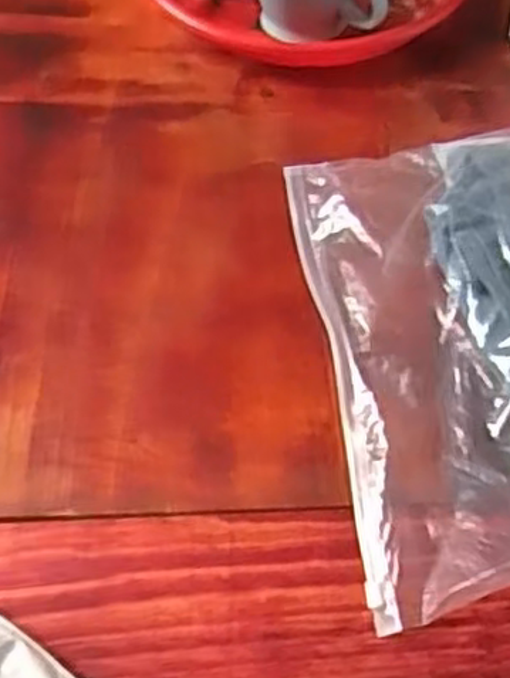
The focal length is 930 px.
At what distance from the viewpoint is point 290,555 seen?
1.476 ft

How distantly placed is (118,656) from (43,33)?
0.461 meters

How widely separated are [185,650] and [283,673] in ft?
0.151

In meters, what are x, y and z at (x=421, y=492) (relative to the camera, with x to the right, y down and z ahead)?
(0.084, 0.078, 0.464)

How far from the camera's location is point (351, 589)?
0.437 m

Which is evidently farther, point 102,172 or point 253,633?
point 102,172

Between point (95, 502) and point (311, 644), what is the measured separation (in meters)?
0.129

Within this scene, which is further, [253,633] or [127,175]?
[127,175]

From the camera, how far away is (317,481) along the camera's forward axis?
0.474 m

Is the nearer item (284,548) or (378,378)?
(284,548)

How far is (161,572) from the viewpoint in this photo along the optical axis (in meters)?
0.449

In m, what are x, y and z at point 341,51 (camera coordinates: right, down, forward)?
(0.061, -0.200, 0.637)

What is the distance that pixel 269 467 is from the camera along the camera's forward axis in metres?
0.480

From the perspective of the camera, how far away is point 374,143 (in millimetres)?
607

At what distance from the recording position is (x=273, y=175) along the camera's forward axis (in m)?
0.599

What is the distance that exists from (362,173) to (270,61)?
13.4 cm

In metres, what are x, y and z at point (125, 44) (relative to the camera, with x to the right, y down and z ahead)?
(-0.094, -0.217, 0.684)

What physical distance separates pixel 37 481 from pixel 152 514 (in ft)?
0.207

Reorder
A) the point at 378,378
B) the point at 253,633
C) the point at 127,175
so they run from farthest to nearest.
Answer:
the point at 127,175, the point at 378,378, the point at 253,633

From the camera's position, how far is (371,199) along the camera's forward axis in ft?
1.866

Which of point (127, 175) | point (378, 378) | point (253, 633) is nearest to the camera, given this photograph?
point (253, 633)

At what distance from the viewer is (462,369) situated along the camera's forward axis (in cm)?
49.6

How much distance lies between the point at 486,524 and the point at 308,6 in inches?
16.07
